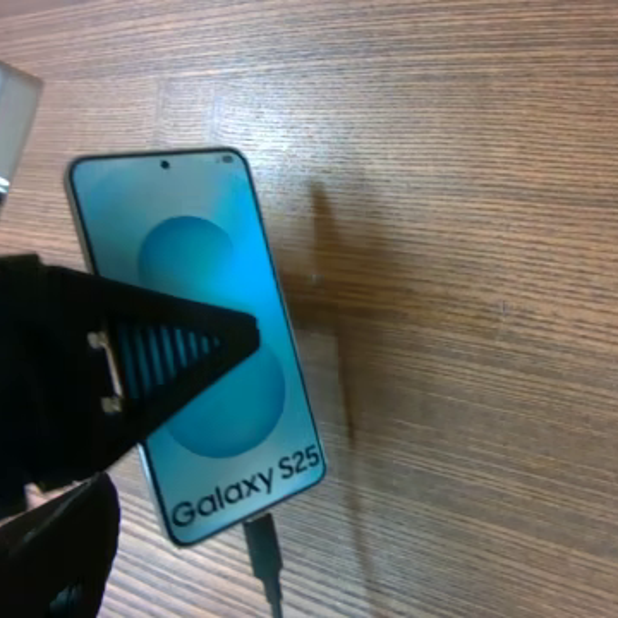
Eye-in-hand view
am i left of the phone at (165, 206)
no
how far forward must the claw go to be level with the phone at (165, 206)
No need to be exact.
The phone at (165, 206) is 5 in ahead.
